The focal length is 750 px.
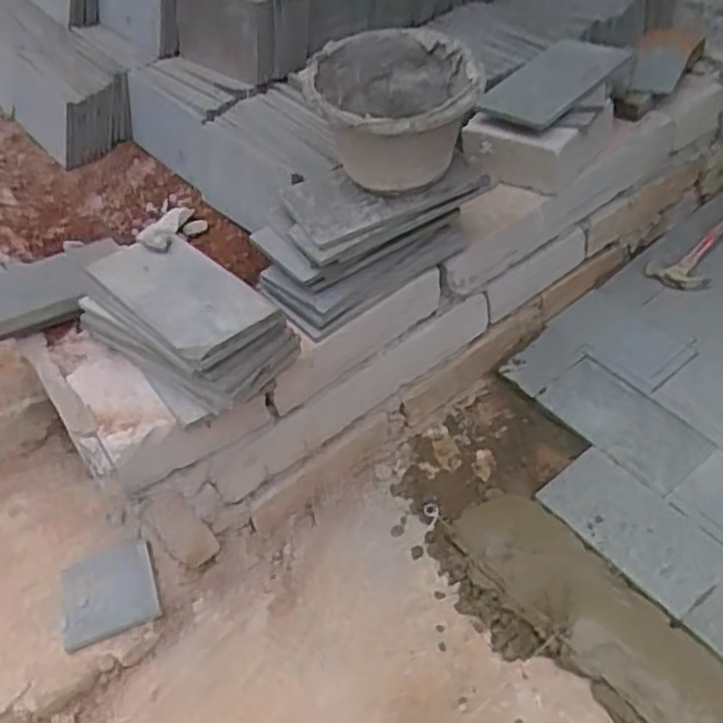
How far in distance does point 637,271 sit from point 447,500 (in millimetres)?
650

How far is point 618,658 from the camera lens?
1.140 meters

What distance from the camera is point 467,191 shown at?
1.162m

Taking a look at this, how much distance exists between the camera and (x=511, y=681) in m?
1.173

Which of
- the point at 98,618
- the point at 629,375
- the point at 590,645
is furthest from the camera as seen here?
the point at 629,375

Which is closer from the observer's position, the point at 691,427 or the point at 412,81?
the point at 412,81

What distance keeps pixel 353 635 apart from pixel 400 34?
0.968 m

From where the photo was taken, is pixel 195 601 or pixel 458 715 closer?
pixel 458 715

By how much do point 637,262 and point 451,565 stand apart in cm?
77.2

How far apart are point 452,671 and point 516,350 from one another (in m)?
0.627

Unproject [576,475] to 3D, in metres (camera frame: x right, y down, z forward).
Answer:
(0.381, 0.201, 1.319)

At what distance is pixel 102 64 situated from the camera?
64.18 inches

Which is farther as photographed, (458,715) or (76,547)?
(76,547)

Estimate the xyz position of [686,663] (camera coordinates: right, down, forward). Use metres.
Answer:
(0.485, 0.451, 1.114)

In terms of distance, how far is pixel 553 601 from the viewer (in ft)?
3.950

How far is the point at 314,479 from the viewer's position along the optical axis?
4.406 ft

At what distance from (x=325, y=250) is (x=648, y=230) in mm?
849

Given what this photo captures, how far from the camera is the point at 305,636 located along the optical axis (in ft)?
4.196

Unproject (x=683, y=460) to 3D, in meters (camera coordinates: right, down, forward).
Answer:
(0.555, 0.171, 1.288)

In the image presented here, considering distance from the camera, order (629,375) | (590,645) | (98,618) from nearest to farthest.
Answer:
1. (590,645)
2. (98,618)
3. (629,375)

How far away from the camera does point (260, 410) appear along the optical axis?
113.1cm

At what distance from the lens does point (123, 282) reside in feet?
3.773

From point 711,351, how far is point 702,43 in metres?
0.634
